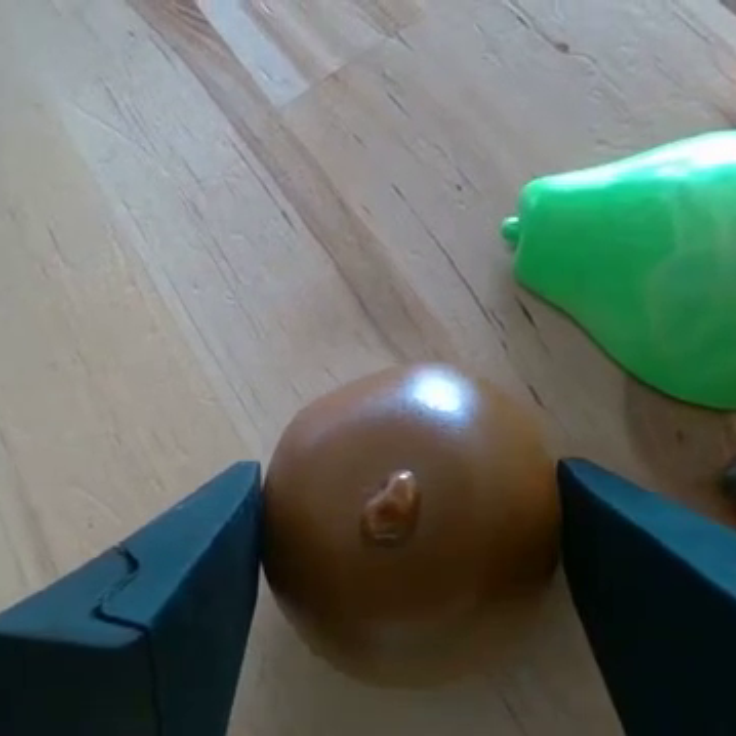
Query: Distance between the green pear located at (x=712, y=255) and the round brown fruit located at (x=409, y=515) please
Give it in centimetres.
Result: 6.1 cm
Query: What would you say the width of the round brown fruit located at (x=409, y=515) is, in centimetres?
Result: 4.1 cm
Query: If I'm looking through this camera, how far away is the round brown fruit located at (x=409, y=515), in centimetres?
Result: 8.4 cm
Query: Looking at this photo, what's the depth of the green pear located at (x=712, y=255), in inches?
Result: 3.9 in
